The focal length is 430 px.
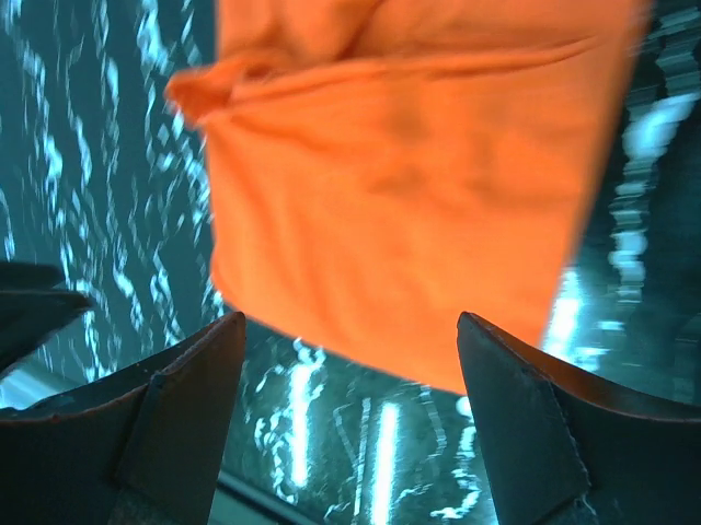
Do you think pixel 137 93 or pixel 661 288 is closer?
pixel 661 288

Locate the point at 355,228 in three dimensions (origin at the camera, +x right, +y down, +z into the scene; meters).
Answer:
(0.000, -0.023, 0.252)

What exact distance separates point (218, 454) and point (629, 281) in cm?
20.3

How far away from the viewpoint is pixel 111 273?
1.399 ft

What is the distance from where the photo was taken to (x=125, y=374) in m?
0.09

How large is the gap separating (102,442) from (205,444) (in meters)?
0.05

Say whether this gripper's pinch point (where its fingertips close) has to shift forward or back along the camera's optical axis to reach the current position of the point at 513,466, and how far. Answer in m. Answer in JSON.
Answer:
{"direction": "back", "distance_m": 0.050}

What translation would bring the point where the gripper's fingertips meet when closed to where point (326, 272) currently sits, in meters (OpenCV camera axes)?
(-0.016, -0.016, 0.120)

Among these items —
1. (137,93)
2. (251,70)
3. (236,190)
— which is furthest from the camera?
(137,93)

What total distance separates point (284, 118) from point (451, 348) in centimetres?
16.4

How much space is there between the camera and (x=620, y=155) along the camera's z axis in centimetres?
19.7

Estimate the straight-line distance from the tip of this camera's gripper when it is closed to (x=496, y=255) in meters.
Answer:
0.10

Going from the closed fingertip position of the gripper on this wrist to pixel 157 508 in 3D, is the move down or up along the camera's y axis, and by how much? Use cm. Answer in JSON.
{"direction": "down", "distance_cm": 2.8}

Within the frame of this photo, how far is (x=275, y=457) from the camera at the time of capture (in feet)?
1.29

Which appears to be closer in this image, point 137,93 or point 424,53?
point 424,53

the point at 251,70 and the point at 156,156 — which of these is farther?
the point at 156,156

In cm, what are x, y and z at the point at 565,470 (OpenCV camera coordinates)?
(3.7, 3.6, 7.4)

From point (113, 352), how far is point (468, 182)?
440 mm

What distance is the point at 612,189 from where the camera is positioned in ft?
0.66

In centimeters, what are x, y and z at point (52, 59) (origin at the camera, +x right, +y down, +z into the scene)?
(-26.2, -18.0, 36.6)

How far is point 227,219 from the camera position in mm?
296

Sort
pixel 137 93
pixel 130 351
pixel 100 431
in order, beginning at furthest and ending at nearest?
1. pixel 130 351
2. pixel 137 93
3. pixel 100 431

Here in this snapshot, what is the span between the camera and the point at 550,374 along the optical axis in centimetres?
8.9

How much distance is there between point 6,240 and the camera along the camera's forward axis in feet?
1.67

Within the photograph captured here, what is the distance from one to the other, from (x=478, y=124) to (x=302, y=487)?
343 mm

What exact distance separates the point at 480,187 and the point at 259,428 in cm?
29.9

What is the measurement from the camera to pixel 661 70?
181mm
